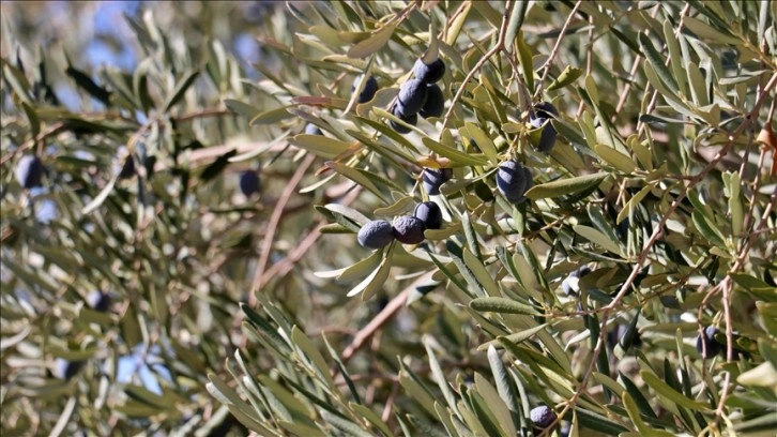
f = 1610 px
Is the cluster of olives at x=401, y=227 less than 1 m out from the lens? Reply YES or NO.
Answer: YES.
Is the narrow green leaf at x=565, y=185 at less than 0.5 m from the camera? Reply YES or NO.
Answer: NO.
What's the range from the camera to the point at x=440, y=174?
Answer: Approximately 0.75 m.
